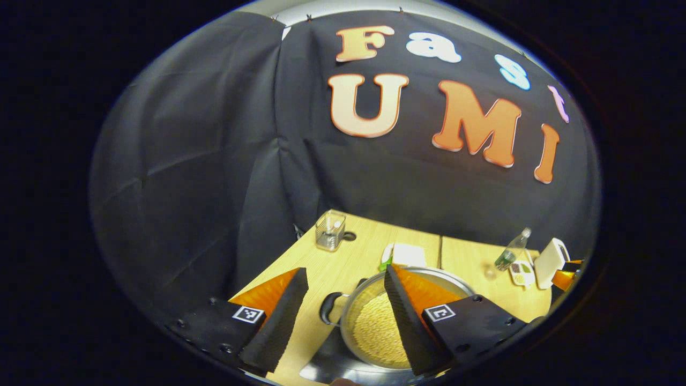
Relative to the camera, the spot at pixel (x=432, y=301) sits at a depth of 7.5 centimetres.
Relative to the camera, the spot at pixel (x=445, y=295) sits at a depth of 7.8 centimetres.
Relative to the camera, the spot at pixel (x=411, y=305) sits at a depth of 7.5 centimetres.
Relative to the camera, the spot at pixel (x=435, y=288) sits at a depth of 8.9 centimetres.
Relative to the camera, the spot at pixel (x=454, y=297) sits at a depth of 7.3 centimetres.
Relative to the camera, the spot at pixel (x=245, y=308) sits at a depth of 6.2 centimetres.
